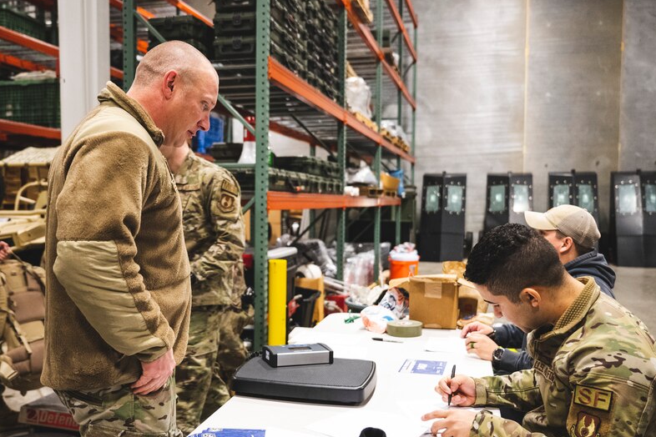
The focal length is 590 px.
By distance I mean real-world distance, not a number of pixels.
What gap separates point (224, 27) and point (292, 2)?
78 centimetres

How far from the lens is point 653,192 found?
11376 mm

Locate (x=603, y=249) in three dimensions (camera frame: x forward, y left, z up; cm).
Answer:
(1187, -539, -62)

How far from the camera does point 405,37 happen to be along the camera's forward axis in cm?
992

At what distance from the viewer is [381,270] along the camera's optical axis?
791 cm

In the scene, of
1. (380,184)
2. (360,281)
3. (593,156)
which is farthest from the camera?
(593,156)

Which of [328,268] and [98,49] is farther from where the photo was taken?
[328,268]

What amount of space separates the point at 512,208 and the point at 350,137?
4.90m

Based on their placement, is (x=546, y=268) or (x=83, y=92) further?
(x=83, y=92)

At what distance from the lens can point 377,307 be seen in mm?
3313

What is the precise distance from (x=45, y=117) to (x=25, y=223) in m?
2.75

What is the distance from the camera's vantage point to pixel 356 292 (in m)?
4.92

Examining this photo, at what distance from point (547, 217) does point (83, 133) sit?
7.05 ft

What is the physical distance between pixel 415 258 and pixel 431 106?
7.58 meters

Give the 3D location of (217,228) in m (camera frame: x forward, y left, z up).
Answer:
(2.94, 0.56, -0.05)

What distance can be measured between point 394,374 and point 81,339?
1.16m

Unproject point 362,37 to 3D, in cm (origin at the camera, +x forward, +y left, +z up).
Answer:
(628, -36, 191)

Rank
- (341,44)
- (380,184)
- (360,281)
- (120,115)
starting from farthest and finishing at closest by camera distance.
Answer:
(380,184) → (360,281) → (341,44) → (120,115)

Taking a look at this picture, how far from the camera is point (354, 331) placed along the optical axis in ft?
9.59

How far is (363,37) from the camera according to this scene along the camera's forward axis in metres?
6.31

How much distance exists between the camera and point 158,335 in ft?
4.94

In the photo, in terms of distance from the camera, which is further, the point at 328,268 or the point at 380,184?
the point at 380,184

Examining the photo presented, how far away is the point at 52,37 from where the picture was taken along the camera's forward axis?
23.0ft
